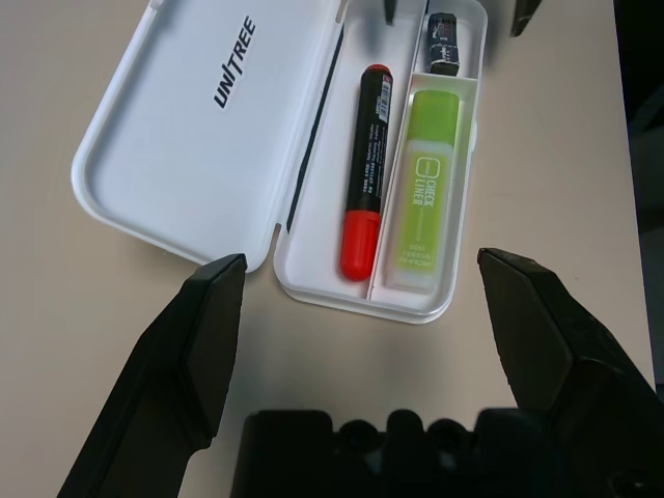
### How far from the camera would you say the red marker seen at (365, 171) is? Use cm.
Roughly 20.8 centimetres.

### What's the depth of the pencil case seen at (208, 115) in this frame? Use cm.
Maybe 18.4 centimetres.

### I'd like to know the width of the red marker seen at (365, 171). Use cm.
Around 1.7 centimetres across.

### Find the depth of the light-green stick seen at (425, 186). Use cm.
Close to 20.6 centimetres.

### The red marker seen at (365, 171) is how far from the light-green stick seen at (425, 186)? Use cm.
3.1 centimetres or so.

